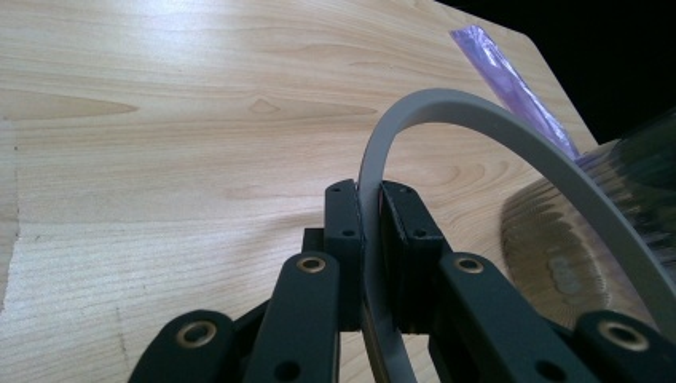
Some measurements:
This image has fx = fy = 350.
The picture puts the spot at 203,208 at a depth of 17 cm.
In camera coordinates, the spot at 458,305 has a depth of 6 cm.
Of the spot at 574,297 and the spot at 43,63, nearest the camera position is the spot at 43,63.
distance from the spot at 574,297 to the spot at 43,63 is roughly 35 cm
